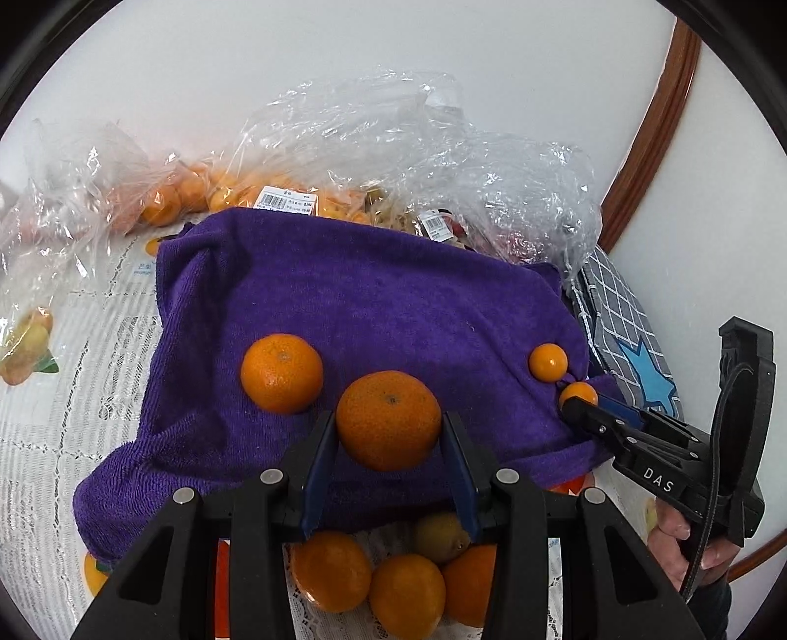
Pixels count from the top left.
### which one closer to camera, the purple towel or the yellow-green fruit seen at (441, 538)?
yellow-green fruit

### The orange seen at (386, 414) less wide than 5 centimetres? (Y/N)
Y

